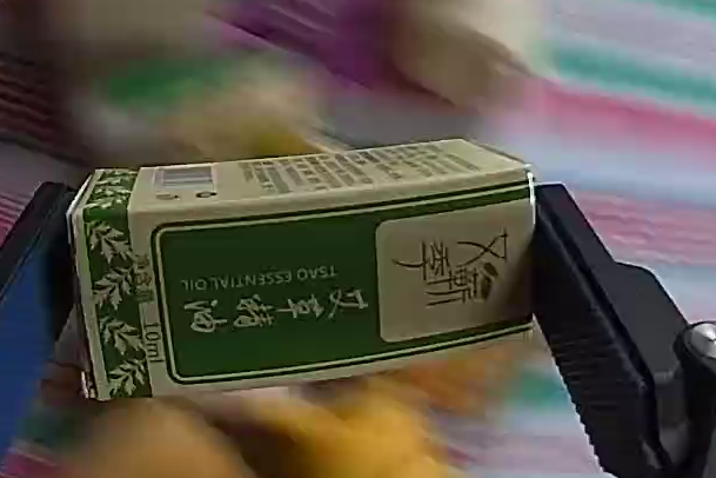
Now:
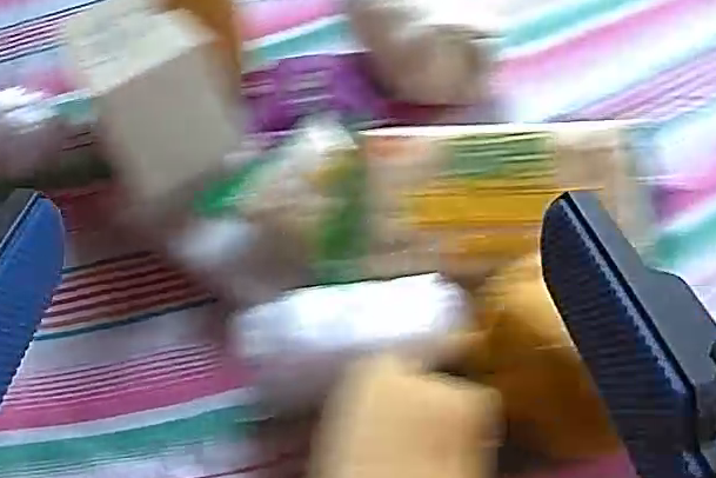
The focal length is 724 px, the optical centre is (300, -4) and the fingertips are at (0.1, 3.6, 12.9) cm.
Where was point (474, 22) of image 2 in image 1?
[514, 44]
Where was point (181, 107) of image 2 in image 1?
out of view
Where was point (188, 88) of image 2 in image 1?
out of view
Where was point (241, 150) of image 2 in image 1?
[190, 37]
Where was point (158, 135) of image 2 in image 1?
out of view
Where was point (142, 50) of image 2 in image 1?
out of view
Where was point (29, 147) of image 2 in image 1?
out of view
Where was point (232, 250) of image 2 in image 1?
[122, 145]
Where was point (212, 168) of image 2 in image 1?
[149, 45]
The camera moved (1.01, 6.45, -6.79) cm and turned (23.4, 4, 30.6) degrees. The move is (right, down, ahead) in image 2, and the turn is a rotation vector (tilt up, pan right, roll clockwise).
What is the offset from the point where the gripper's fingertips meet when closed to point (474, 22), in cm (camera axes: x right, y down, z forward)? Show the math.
Match in image 1: (514, 44)
Lens distortion: small
With the camera's turn undone = (514, 44) rotated by (-23.4, -4, -30.6) degrees = (552, 231)
Parallax in y = 231 - 22 = 209 px
Pixels from centre = 231 - (-4) = 235 px
Depth = (focal length · move down - pixels from centre · move ahead) / parallax = (724 · 6.45 - 235 · (-6.79)) / 209 = (4669.8 - (-1595.65)) / 209 = 6265.45 / 209 = 30.0 cm
Right of the camera ≈ 7.4 cm
Down from the camera ≈ 1.1 cm
Offset = (right, down, depth) - fingertips = (7.4, 1.1, 30.0) - (0.1, 3.6, 12.9) = (7.3, -2.5, 17.1) cm
Would the fingertips close on that exact spot? no
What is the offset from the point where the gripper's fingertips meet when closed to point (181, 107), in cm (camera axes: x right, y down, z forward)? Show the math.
Match in image 1: out of view, so can't triangulate
Estimated depth ≈ 27.1 cm
Right of the camera = (x - centre x) · depth / focal length = (181 - 300) · 27.1 / 724 = -4.5 cm
Down from the camera = (y - centre y) · depth / focal length = (107 - (-4)) · 27.1 / 724 = 4.2 cm
Offset = (right, down, depth) - fingertips = (-4.5, 4.2, 27.1) - (0.1, 3.6, 12.9) = (-4.6, 0.6, 14.2) cm
Would the fingertips close on that exact spot? no
